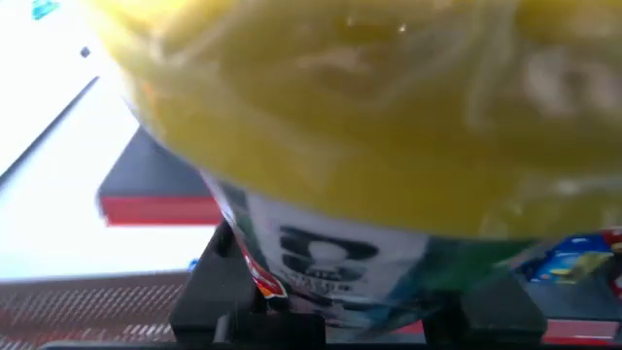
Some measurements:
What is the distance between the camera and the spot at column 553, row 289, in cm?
70cm
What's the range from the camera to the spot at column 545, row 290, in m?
0.70m
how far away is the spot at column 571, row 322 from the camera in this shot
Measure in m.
0.66m
